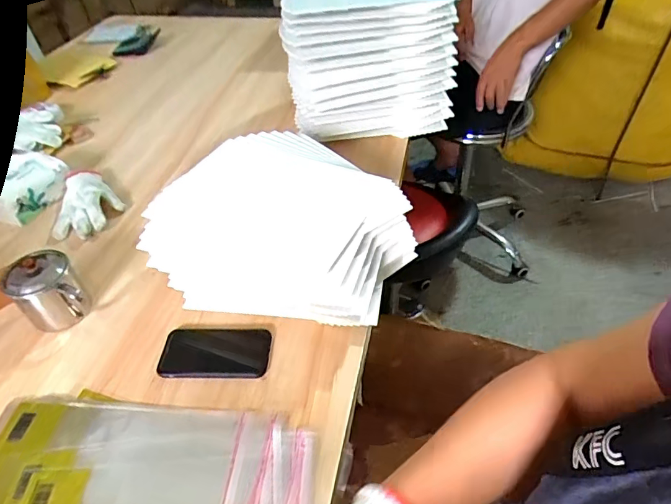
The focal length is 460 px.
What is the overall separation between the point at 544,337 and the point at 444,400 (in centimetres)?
63.8

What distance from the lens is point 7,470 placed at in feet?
1.75

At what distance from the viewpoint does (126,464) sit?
534mm

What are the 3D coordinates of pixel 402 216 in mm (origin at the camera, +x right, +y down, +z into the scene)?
(96, -51, 660)

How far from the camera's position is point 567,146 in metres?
1.92

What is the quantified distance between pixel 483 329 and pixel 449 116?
92.5 cm

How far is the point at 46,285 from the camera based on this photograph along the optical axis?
0.64 meters

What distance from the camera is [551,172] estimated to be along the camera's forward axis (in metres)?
2.09

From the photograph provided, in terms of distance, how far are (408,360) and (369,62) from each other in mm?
680

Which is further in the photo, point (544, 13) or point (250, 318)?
point (544, 13)

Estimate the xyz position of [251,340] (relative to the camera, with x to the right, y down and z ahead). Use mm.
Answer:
(-134, 141, 735)

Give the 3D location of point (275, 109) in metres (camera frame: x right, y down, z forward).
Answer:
(-0.143, -0.339, 1.098)

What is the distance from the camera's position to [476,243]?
182.5 centimetres

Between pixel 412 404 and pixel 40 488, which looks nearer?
pixel 40 488

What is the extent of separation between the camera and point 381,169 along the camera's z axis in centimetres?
110.8

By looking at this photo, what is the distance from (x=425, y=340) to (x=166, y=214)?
675 mm

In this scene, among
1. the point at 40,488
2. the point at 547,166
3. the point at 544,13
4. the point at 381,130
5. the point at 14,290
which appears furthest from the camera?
the point at 547,166

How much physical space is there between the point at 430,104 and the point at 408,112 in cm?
4.7

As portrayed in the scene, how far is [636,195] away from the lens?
2.03 m

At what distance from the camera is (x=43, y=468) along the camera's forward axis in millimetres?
533

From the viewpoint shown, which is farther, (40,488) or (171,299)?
(171,299)

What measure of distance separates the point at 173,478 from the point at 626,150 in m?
2.07

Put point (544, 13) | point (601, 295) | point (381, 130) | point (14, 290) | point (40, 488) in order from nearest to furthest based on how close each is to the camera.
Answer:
point (40, 488), point (14, 290), point (381, 130), point (544, 13), point (601, 295)
